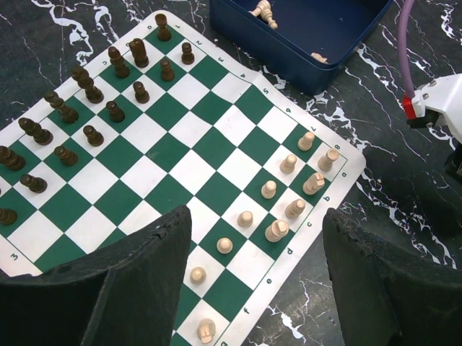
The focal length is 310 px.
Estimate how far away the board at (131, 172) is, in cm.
34.0
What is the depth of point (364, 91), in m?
0.410
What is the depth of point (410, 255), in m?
0.089
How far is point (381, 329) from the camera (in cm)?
7.6
